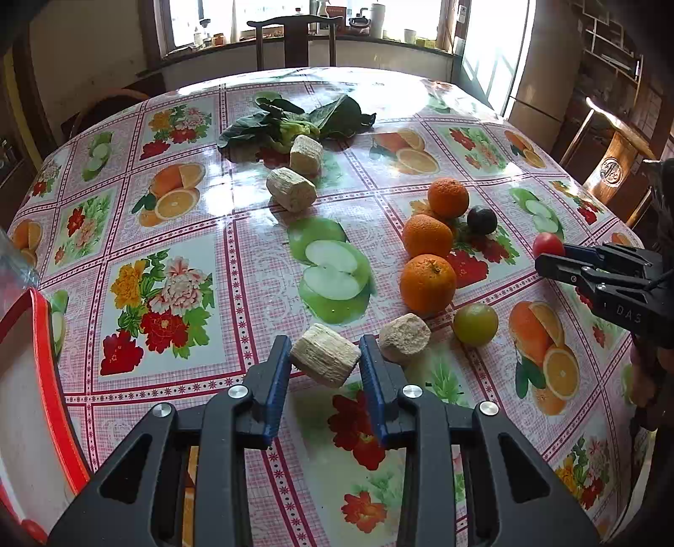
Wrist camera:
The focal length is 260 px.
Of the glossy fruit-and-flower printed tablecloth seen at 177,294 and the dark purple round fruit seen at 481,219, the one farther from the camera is the dark purple round fruit.
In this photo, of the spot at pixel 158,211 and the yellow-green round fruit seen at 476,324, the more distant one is the spot at pixel 158,211.
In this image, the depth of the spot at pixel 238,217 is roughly 193 mm.
